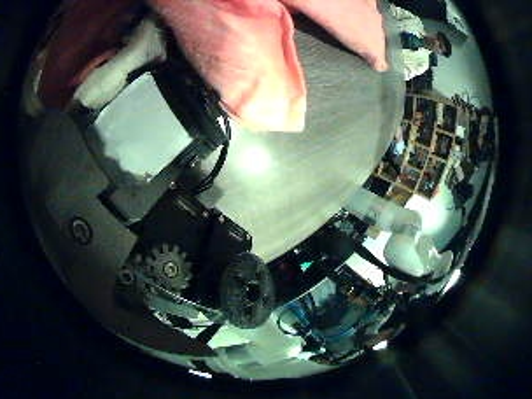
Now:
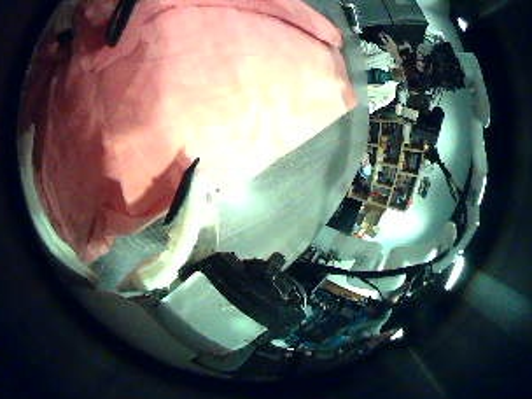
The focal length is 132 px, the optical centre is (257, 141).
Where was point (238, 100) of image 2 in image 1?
out of view
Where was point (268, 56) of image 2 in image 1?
out of view
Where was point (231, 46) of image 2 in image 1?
out of view
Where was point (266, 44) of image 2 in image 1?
out of view
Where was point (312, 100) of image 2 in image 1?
[345, 0]
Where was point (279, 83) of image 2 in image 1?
out of view
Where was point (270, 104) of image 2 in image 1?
out of view
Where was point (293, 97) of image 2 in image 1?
out of view
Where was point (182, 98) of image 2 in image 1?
out of view
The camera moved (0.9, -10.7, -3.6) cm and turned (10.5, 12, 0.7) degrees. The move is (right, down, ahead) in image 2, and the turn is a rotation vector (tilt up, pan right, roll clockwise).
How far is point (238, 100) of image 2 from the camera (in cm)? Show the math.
Same point in image 1: out of view, so can't triangulate
Estimated depth ≈ 10.7 cm
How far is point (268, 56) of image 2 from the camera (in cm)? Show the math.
Same point in image 1: out of view, so can't triangulate
Estimated depth ≈ 12.1 cm
